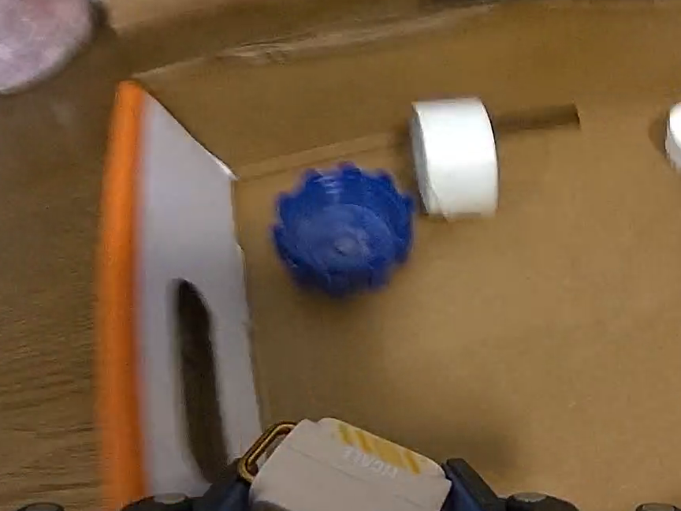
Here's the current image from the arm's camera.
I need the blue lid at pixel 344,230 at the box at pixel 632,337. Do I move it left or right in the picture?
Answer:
right
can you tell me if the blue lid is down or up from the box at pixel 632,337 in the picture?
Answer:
up
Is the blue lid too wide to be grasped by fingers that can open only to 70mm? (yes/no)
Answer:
no
